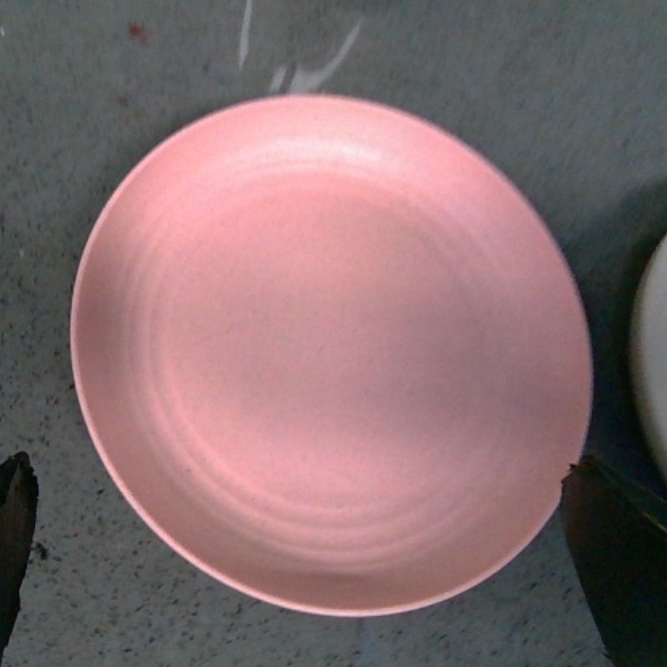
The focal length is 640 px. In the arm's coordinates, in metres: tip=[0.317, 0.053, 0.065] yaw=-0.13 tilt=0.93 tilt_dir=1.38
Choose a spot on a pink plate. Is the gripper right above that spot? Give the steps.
Pink plate: at (331, 343)
Where the gripper would land: (219, 556)
Gap right in the image ≈ 0.049 m
Gap up in the image ≈ 0.094 m
Image right, in the arm's axes = (cos(yaw), sin(yaw)) = (cos(-0.13), sin(-0.13)) = (0.992, -0.130)
Image up, in the arm's axes = (-sin(yaw), cos(yaw)) = (0.130, 0.992)
Move = gap right * image right + gap up * image up = 0.049 * (0.992, -0.130) + 0.094 * (0.130, 0.992) = (0.061, 0.087) m
Target = tip + move = (0.317, 0.053) + (0.061, 0.087) = (0.378, 0.140) m
Distance to move = sqrt(0.061^2 + 0.087^2) = 0.106 m
Lined up (within 0.02 m)? 0.106 >= 0.02, so no
